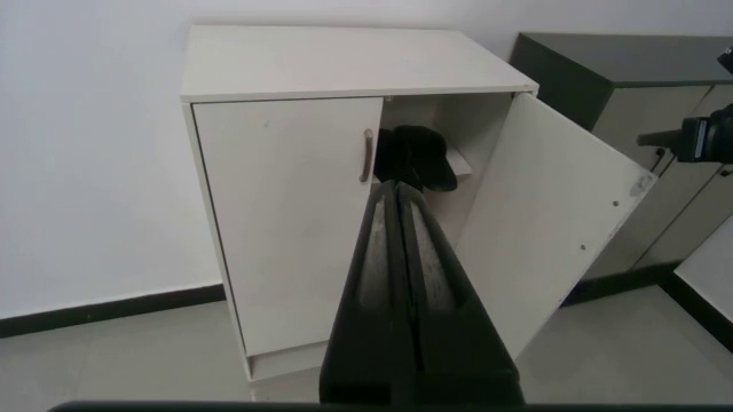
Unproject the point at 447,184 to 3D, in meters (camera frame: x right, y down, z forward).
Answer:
(0.135, -0.042, 0.603)

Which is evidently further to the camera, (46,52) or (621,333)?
(621,333)

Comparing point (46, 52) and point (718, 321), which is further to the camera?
point (718, 321)

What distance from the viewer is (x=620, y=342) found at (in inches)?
39.51

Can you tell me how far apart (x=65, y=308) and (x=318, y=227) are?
68.5 centimetres

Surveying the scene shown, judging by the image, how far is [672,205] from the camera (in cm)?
87.0

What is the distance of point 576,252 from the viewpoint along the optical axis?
1.698ft

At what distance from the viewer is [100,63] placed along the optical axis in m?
0.551

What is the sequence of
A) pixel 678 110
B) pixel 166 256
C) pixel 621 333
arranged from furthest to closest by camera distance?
pixel 621 333
pixel 166 256
pixel 678 110

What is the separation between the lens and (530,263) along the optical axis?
1.951 ft

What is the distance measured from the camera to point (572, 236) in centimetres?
51.7

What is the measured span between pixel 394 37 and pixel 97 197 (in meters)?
0.595

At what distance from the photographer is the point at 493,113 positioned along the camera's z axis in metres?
0.578

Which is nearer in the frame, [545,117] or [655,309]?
[545,117]

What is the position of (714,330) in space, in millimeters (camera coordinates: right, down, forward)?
(1000, 340, 1061)

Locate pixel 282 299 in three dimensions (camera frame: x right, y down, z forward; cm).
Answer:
(-13.7, 15.0, 64.0)

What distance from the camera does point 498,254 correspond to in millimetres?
653

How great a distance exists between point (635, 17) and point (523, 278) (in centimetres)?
59.8

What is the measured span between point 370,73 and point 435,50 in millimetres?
152

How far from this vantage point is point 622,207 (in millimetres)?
449

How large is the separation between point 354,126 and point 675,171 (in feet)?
2.396

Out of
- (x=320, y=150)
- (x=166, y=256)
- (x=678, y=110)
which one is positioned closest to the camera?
(x=320, y=150)

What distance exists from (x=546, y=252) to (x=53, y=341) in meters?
1.026
